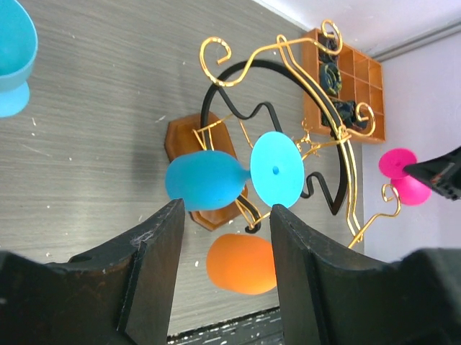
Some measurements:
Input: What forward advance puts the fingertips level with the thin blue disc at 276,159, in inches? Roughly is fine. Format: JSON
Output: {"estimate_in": 4}
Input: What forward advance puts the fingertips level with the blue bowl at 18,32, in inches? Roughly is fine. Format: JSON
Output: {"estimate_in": 8}
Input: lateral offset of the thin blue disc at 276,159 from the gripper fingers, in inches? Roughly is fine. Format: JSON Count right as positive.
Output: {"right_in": 2}
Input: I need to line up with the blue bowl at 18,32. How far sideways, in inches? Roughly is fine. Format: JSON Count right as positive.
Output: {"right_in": -8}
